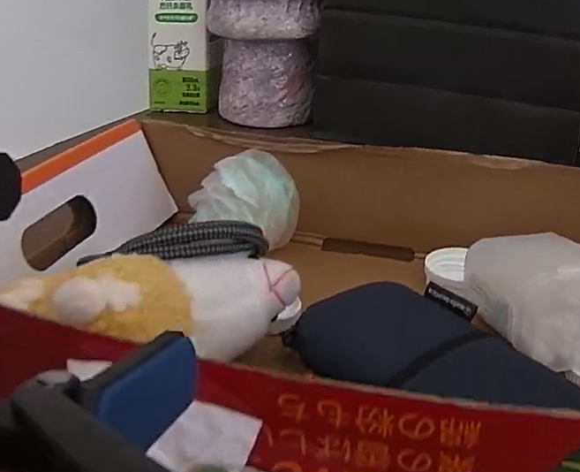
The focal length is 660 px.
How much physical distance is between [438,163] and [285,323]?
0.490 feet

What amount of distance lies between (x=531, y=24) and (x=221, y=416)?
1.486 feet

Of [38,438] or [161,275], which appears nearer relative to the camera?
[38,438]

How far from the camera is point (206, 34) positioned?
698 mm

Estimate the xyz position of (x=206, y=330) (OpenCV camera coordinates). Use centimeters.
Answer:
(-3.3, 3.6, 25.2)

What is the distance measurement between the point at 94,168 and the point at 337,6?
1.030 ft

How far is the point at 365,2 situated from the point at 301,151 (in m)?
0.244

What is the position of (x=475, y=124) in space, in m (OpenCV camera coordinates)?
(0.165, -0.100, 0.566)

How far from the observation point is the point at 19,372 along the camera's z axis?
22.8 cm

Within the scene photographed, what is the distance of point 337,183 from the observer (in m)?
0.406

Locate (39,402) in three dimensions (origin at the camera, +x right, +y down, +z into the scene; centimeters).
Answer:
(-3.6, 2.4, 8.7)

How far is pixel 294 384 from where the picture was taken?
184mm

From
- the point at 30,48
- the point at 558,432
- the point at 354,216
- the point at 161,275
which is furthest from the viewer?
the point at 30,48

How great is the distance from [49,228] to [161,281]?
13.9 cm

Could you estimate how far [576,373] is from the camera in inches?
10.40

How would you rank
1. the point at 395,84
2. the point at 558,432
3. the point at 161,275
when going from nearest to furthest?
the point at 558,432 → the point at 161,275 → the point at 395,84

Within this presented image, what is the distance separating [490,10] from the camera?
1.721 feet

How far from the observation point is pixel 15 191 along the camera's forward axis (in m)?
0.177

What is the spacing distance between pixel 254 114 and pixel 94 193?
32.9 centimetres

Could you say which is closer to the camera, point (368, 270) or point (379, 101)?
point (368, 270)

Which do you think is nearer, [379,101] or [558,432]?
[558,432]

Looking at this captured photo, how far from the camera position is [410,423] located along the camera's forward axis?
0.590 feet

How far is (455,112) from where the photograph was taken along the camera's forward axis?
0.571 meters
